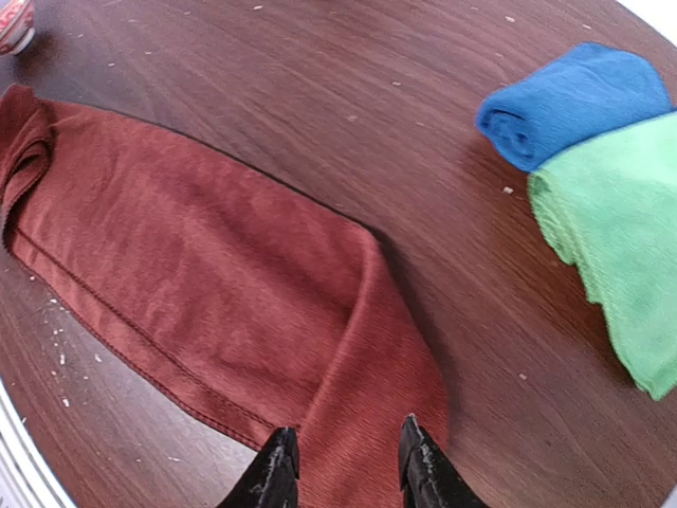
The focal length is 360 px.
> I need the actual distance from the surface at (x=419, y=471) to the surface at (x=545, y=84), not the on-screen one. Use cm.
approx 19.5 cm
> I need the actual distance from the surface at (x=254, y=150) to the surface at (x=257, y=354), not the on-screen one. Use cm.
approx 13.0 cm
> I need the actual distance from the surface at (x=572, y=338) to the surface at (x=149, y=394), not the on-screen one. Use cm.
approx 26.4 cm
> Which is nearer in depth, the surface at (x=419, y=471) or the surface at (x=257, y=354)?
Closer: the surface at (x=419, y=471)
> How far away does the surface at (x=572, y=338) sit from the point where this was shot? Use cm.
18.0 cm from the camera.
> Which one is more distant from the lens: the surface at (x=254, y=150) or the surface at (x=545, y=84)?
The surface at (x=254, y=150), it's more distant.
